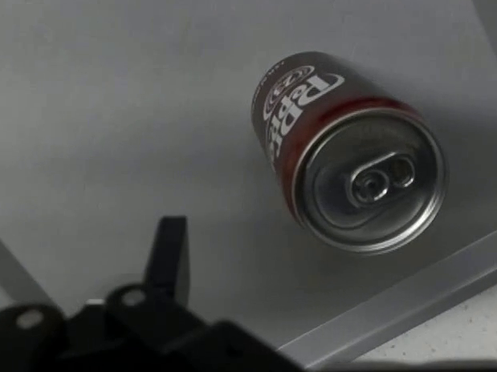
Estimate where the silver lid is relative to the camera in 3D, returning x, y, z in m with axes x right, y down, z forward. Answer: (0.046, 0.002, 0.197)
